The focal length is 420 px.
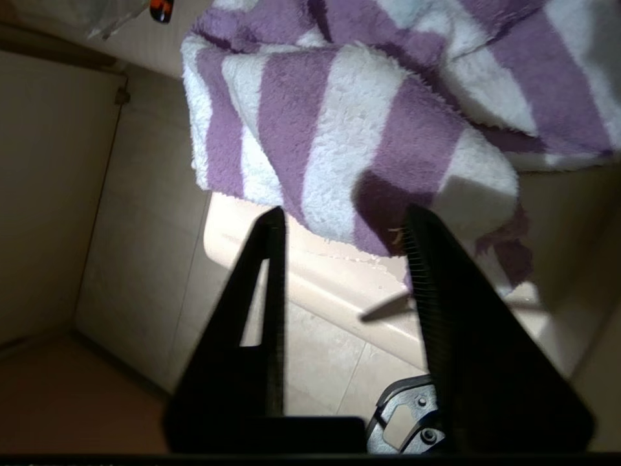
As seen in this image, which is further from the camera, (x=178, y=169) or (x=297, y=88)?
(x=178, y=169)

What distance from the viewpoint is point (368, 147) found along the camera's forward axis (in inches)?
6.38

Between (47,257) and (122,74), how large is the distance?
0.717 metres

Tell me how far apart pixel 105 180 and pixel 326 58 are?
5.515 ft

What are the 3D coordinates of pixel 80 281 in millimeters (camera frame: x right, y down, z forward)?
(-926, 195, 1682)

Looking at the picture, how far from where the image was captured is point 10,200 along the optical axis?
1.320 meters

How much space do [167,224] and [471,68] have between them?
1.501 meters

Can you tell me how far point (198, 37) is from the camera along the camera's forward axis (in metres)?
0.209

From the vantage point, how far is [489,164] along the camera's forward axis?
0.477ft

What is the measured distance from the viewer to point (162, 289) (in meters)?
1.580

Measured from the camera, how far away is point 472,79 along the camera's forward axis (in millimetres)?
182

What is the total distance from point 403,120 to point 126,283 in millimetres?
1662

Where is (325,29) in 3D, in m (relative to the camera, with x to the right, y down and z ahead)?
(0.006, -0.084, 0.175)

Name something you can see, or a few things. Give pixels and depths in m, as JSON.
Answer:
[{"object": "towel", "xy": [384, 117], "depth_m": 0.157}]

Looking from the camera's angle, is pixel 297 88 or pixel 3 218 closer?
pixel 297 88

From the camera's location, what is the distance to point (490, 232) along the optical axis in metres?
0.153

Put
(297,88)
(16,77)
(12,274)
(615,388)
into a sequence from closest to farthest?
(615,388) → (297,88) → (16,77) → (12,274)

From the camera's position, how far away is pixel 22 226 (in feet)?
4.575
